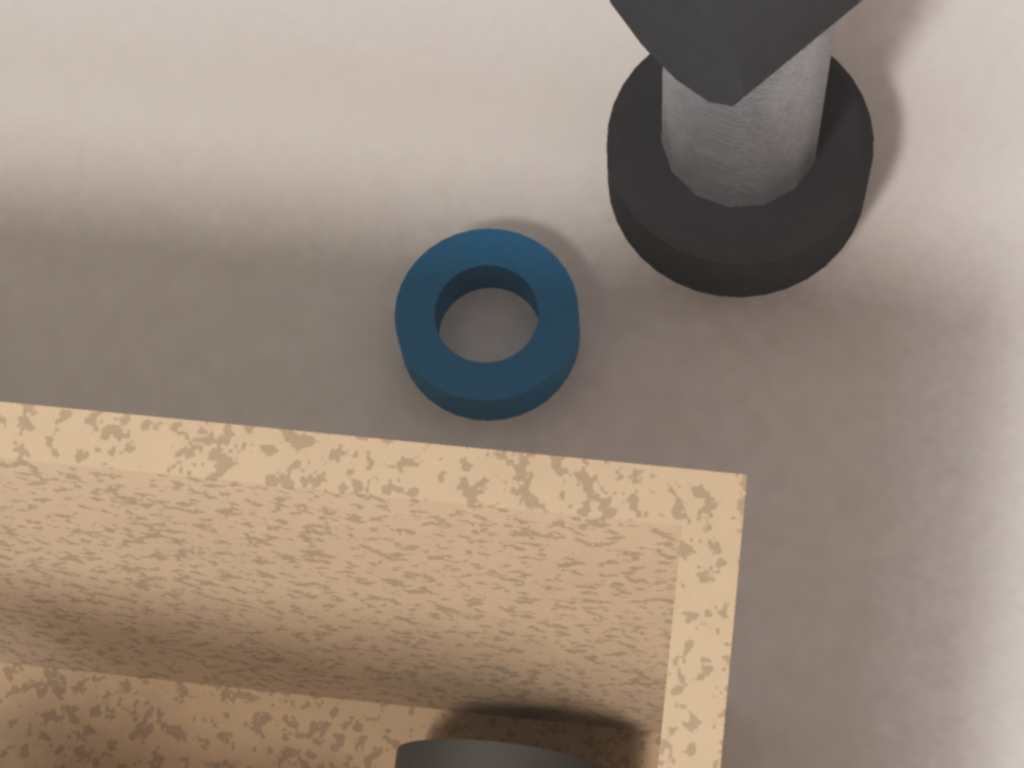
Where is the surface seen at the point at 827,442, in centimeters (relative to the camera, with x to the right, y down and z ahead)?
(9.7, 1.8, 77.5)

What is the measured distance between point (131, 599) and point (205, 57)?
0.233 metres

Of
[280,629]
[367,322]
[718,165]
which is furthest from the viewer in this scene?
[367,322]

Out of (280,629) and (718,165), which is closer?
(280,629)

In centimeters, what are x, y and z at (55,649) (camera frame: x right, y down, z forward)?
(-13.2, 7.7, 73.4)

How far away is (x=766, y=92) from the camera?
0.693m

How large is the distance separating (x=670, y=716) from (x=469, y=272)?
0.280m

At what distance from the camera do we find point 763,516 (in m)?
0.768

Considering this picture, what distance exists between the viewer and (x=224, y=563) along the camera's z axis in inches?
24.28

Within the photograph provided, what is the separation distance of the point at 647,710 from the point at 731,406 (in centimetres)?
11.0

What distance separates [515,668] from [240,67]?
0.808 feet

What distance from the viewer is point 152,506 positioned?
57.6 cm

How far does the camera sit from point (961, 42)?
0.819 meters

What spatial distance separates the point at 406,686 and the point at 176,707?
7.6 cm

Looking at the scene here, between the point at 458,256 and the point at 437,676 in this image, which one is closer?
the point at 437,676

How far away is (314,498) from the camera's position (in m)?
0.554

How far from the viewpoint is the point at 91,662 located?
74.6 cm

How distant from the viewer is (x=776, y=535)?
766 millimetres

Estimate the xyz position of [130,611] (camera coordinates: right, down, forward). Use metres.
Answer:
(-0.102, 0.061, 0.677)

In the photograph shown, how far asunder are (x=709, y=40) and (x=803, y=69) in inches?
2.34

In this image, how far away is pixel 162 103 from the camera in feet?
2.707

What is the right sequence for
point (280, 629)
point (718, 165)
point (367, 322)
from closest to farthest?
point (280, 629)
point (718, 165)
point (367, 322)

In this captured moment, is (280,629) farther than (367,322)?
No
